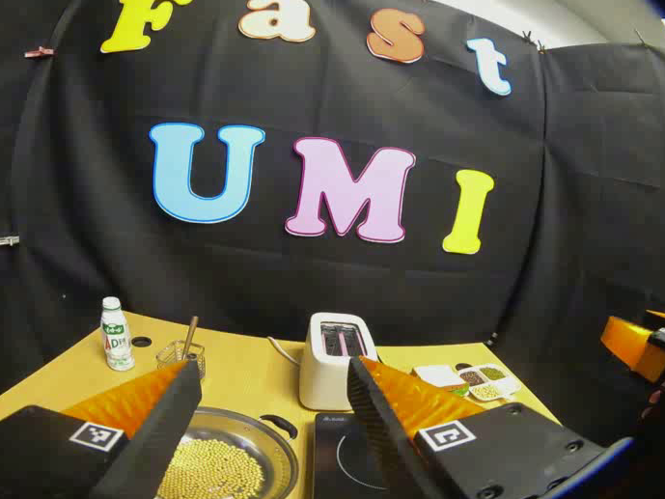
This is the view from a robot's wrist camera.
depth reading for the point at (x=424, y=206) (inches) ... 36.4
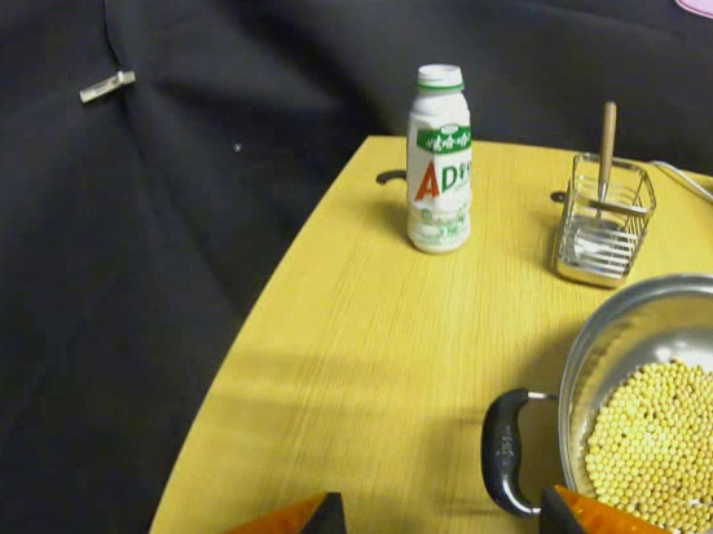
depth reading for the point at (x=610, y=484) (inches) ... 7.5
